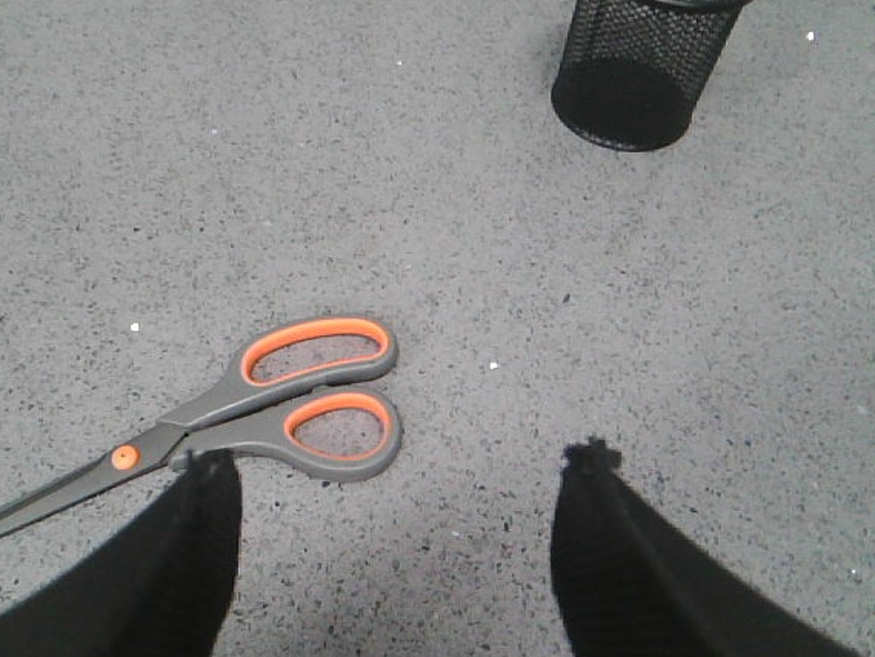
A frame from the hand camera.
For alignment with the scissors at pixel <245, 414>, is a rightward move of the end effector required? no
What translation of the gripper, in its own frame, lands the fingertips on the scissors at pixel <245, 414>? 6.4 cm to the left; 9.0 cm down; 18.6 cm forward
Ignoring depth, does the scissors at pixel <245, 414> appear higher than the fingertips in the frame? yes
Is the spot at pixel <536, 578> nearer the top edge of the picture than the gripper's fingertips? no
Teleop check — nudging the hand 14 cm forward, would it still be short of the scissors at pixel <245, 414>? yes
